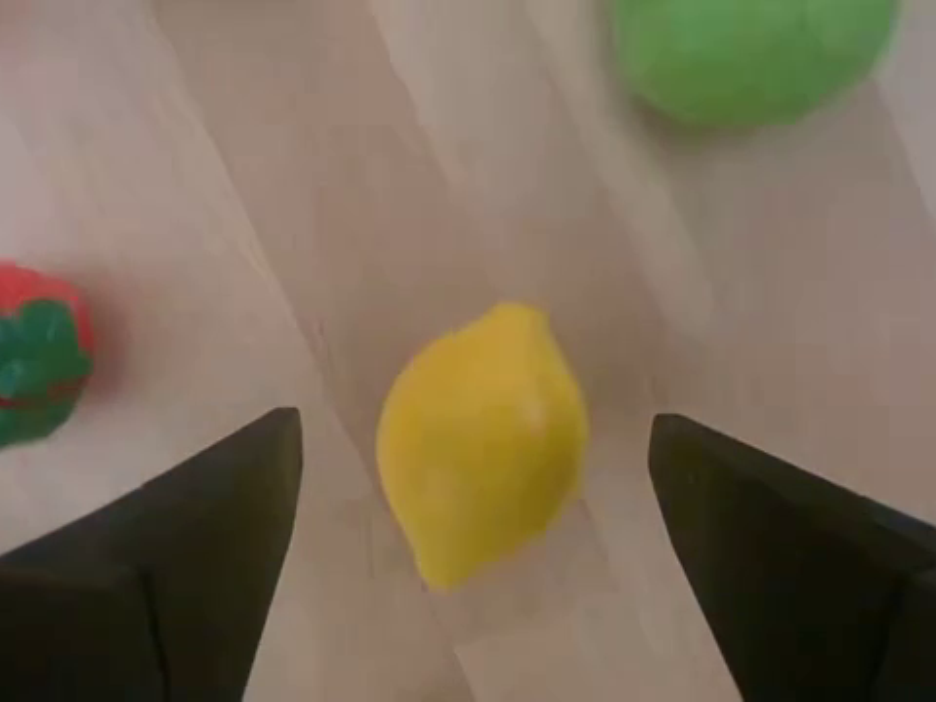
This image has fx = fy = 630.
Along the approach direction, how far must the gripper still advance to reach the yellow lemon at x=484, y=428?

Roughly 7 millimetres

